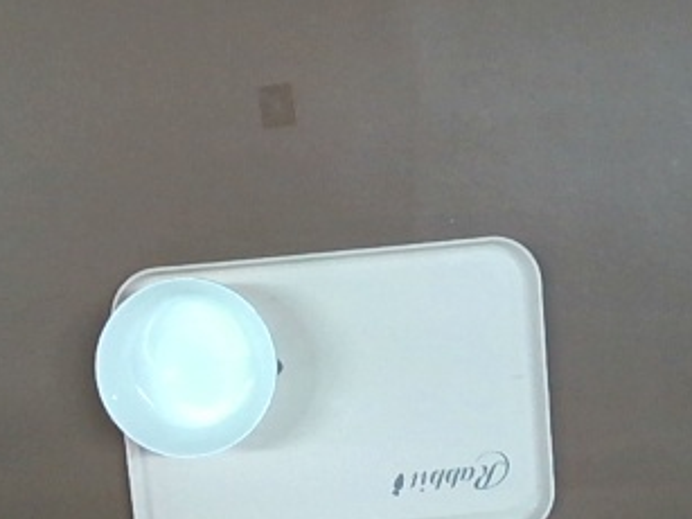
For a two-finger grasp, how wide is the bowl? Approximately 119 mm.
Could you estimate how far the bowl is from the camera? Approximately 610 mm.
